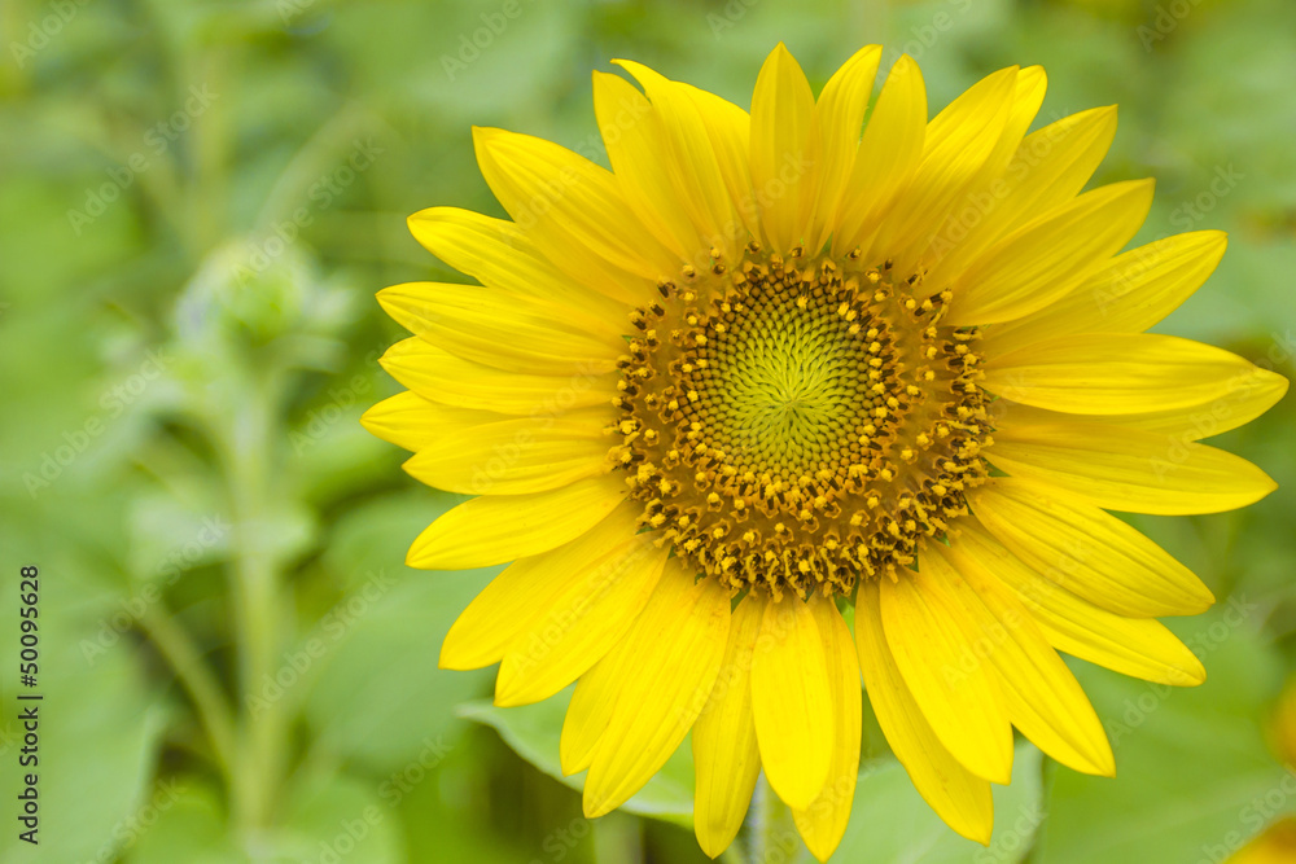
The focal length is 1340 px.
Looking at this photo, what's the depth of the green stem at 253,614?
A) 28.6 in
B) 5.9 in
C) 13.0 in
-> C) 13.0 in
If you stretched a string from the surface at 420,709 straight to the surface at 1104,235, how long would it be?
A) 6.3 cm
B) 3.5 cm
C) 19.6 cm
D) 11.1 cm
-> C) 19.6 cm
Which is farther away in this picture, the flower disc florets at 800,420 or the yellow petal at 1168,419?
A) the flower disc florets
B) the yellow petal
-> A) the flower disc florets
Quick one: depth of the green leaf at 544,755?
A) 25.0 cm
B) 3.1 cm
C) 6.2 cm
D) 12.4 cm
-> A) 25.0 cm
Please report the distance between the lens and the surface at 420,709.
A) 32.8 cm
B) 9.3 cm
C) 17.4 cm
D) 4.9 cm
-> A) 32.8 cm
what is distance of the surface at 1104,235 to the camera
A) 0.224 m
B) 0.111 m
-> A) 0.224 m
